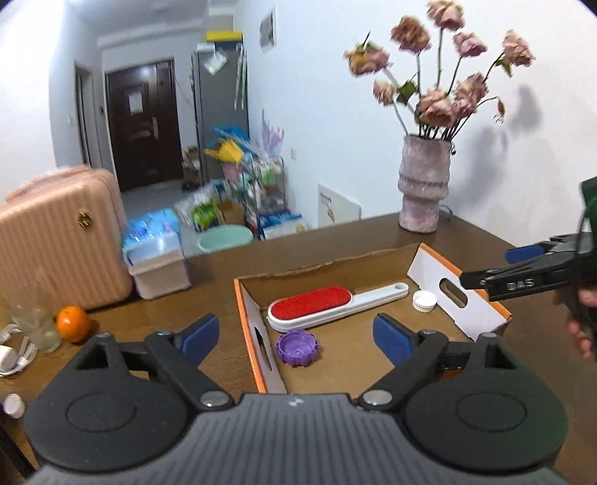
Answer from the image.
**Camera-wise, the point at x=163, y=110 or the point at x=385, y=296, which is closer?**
the point at x=385, y=296

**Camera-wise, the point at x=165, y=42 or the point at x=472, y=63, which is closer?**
the point at x=472, y=63

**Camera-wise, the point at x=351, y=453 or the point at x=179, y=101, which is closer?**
the point at x=351, y=453

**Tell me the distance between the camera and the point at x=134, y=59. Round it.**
3.1 m

